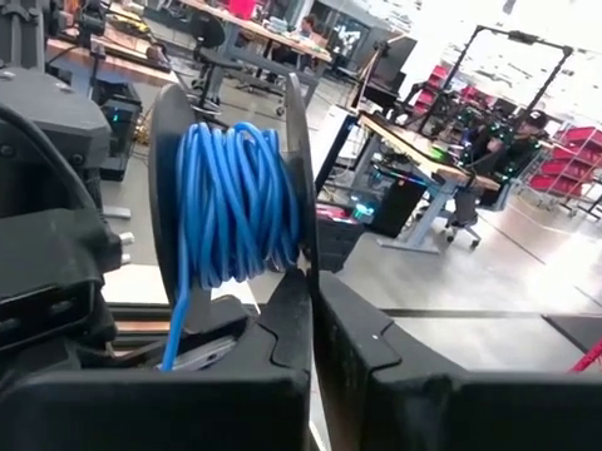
[request] What is the depth value of pixel (x=442, y=19), in feet?
[reply] 15 feet.
[request] Is pixel (x=491, y=169) less than 5 feet out from the lens? Reply YES or NO.
[reply] NO.
[request] I need to know which of pixel (x=536, y=357) and pixel (x=275, y=331) is farther from the camera.
[reply] Pixel (x=536, y=357).
[request] Is it pixel (x=588, y=92) or pixel (x=400, y=201) that's closer to the camera?
[reply] Pixel (x=400, y=201).
[request] I want to know how far pixel (x=200, y=87) is from the camera. (Unit: feet)
[reply] 13 feet.
